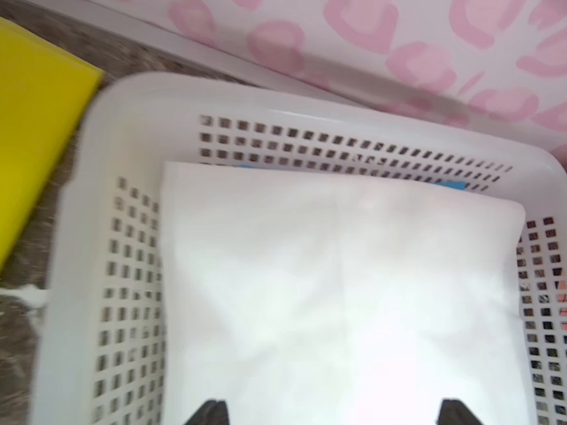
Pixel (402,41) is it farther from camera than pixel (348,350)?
Yes
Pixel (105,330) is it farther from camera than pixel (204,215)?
No
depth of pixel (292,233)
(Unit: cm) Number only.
19.4
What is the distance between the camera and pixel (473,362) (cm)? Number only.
20.0
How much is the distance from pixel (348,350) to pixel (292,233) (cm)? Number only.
7.4
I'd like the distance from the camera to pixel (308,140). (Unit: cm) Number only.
21.2
